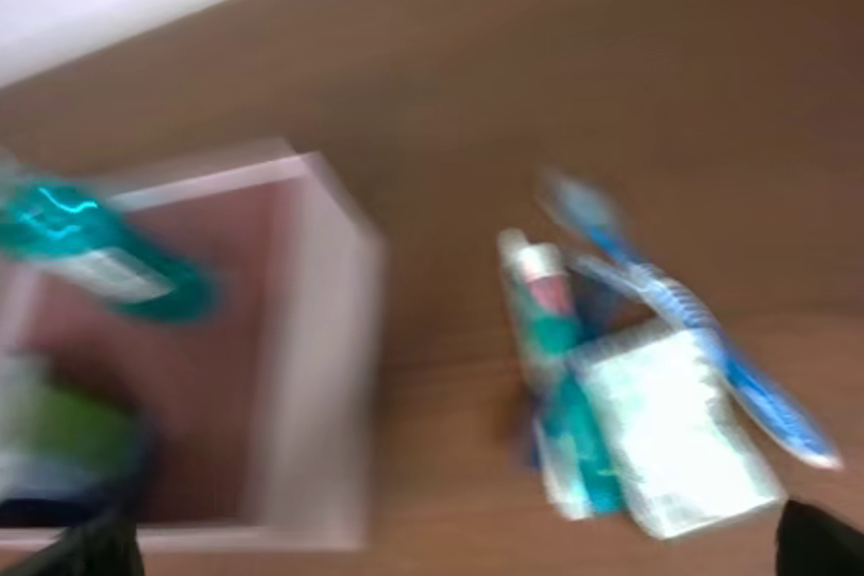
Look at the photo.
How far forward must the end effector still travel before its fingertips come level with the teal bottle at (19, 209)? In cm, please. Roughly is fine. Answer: 23 cm forward.
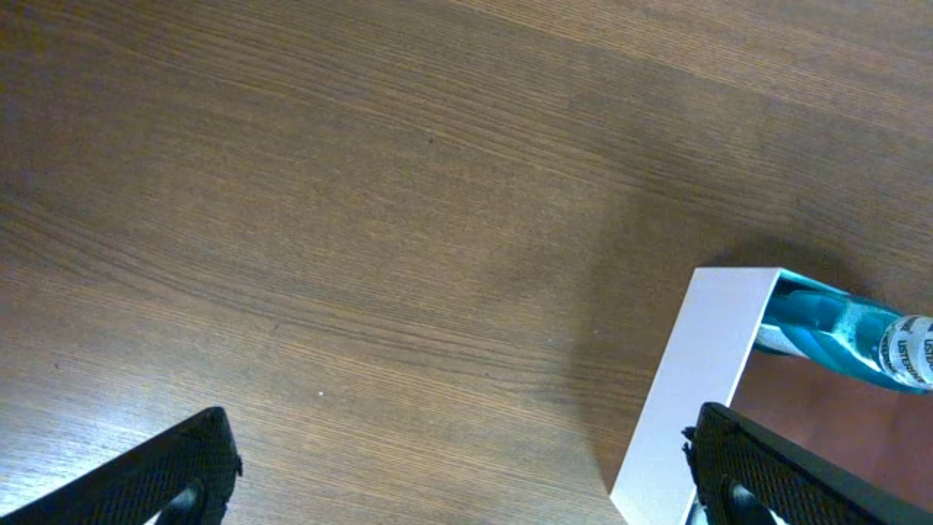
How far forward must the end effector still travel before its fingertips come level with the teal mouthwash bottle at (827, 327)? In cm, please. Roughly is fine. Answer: 13 cm forward.
